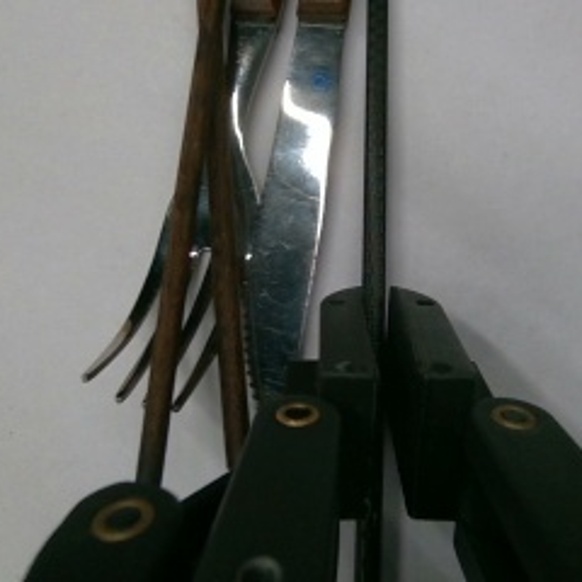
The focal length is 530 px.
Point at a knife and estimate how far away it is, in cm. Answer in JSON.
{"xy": [289, 217], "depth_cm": 12.1}
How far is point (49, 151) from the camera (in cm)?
13.5
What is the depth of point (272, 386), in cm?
9.2
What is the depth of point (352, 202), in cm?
12.4
